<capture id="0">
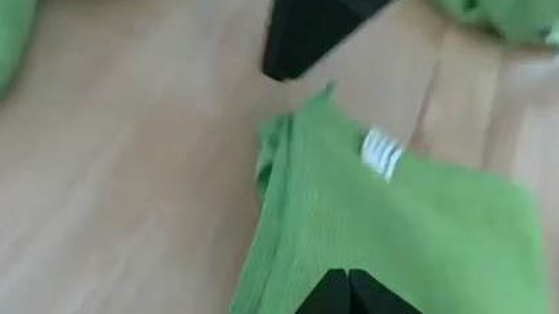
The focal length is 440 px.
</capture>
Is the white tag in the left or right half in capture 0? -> right
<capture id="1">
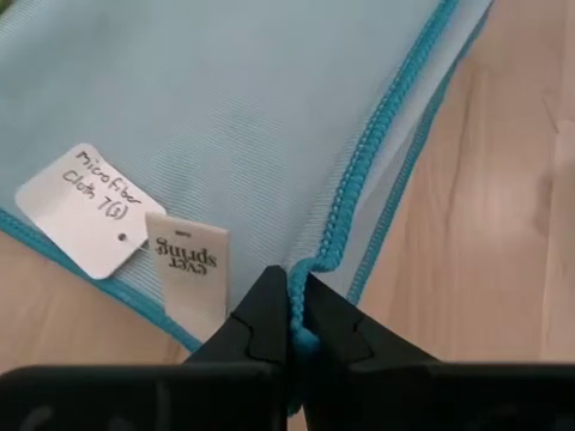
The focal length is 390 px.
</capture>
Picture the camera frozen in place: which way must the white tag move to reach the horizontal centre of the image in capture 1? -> right
